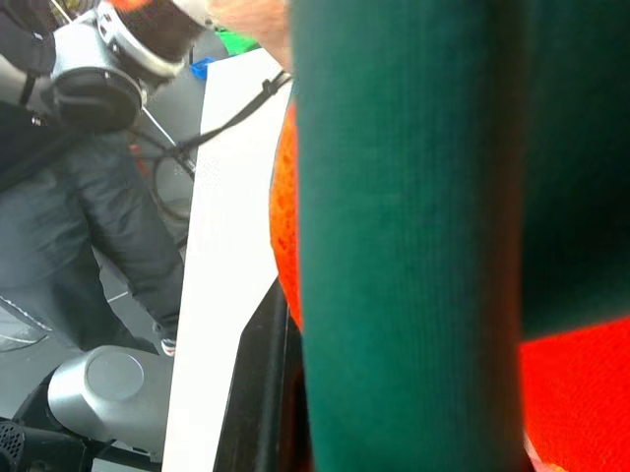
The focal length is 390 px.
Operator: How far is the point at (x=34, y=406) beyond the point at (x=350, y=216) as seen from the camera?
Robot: Subtracting the depth of the point at (x=350, y=216) from that of the point at (x=34, y=406) gives 0.289 m.
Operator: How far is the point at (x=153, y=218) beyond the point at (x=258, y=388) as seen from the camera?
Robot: Subtracting the depth of the point at (x=258, y=388) from that of the point at (x=153, y=218) gives 0.739 m.
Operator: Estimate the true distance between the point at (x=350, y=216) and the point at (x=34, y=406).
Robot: Measured point to point, the point at (x=350, y=216) and the point at (x=34, y=406) are 0.414 m apart.
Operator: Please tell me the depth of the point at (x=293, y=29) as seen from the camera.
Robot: The camera is separated from the point at (x=293, y=29) by 0.054 m.
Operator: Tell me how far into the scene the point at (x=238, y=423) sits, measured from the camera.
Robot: The point at (x=238, y=423) is at a depth of 0.060 m.
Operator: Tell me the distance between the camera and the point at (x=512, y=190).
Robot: From the viewpoint of this photo, the point at (x=512, y=190) is 0.053 m away.
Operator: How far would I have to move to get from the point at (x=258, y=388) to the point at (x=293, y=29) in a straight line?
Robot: The point at (x=258, y=388) and the point at (x=293, y=29) are 0.054 m apart.
